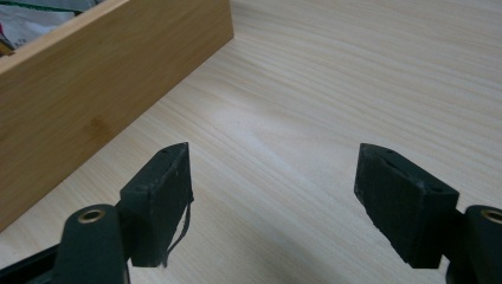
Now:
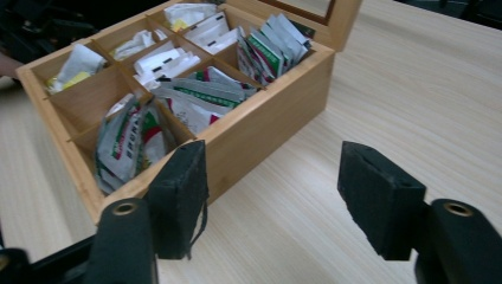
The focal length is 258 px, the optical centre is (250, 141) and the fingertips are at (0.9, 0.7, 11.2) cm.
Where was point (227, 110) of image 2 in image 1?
[67, 18]
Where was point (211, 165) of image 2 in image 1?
[56, 95]
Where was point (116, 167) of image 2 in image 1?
out of view
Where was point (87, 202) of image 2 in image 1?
out of view
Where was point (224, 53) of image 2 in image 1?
out of view
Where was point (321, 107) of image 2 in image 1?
[228, 35]
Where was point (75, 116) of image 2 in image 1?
out of view
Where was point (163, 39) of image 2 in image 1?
out of view
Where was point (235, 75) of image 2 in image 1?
out of view
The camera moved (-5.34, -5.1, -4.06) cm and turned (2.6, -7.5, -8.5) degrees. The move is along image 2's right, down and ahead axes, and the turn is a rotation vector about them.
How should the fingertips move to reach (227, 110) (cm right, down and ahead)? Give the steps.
Match in image 1: (67, 18)
Lens distortion: small
Without the rotation = (67, 18) rotated by (-2.6, 7.5, 8.5) degrees = (134, 20)
Parallax in x = 134 - 227 = -93 px
Pixels from centre = 134 - 250 = -116 px
Depth = (focal length * move right - pixels from centre * move ahead) / parallax = (258 * (-5.34) - (-116) * (-4.06)) / (-93) = (-1377.72 - 470.96) / (-93) = -1848.68 / (-93) = 19.9 cm
Right of the camera = (x - centre x) * depth / focal length = (227 - 250) * 19.9 / 258 = -1.8 cm
Down from the camera = (y - centre y) * depth / focal length = (110 - 141) * 19.9 / 258 = -2.4 cm
From the fingertips = (right, down, depth) - fingertips = (-1.8, -2.4, 19.9) - (0.9, 0.7, 11.2) = (-2.7, -3.1, 8.7) cm
Is that point where the fingertips would close? no
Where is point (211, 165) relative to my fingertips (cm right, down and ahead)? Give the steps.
Match in image 1: (56, 95)
Lens distortion: small
Without the rotation = (56, 95) rotated by (-2.6, 7.5, 8.5) degrees = (113, 87)
Parallax in x = 113 - 211 = -98 px
Pixels from centre = 113 - 250 = -137 px
Depth = (focal length * move right - pixels from centre * move ahead) / parallax = (258 * (-5.34) - (-137) * (-4.06)) / (-98) = (-1377.72 - 556.22) / (-98) = -1933.94 / (-98) = 19.7 cm
Right of the camera = (x - centre x) * depth / focal length = (211 - 250) * 19.7 / 258 = -3.0 cm
Down from the camera = (y - centre y) * depth / focal length = (165 - 141) * 19.7 / 258 = 1.8 cm
From the fingertips = (right, down, depth) - fingertips = (-3.0, 1.8, 19.7) - (0.9, 0.7, 11.2) = (-3.9, 1.1, 8.5) cm
Is that point where the fingertips would close? no
